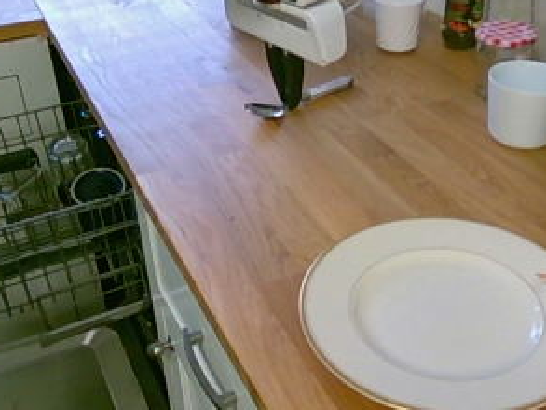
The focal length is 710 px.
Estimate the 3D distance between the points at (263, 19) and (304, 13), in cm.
10.3
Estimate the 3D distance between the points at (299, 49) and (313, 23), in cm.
6.3
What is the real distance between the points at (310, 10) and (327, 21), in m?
0.02
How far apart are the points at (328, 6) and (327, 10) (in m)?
0.006
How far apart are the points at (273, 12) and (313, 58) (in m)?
0.09
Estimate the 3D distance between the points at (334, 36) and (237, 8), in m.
0.17
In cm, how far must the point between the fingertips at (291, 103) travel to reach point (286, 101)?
0.8
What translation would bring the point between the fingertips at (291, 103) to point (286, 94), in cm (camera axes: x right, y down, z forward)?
-0.7, -1.2, -0.9
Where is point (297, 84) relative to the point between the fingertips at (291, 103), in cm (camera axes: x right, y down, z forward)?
1.0, -2.0, -3.7
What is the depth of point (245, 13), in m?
0.93
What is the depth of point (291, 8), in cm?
83.3
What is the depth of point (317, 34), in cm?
82.8
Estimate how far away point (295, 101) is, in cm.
96.5
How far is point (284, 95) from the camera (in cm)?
97.5
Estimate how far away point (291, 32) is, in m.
0.87
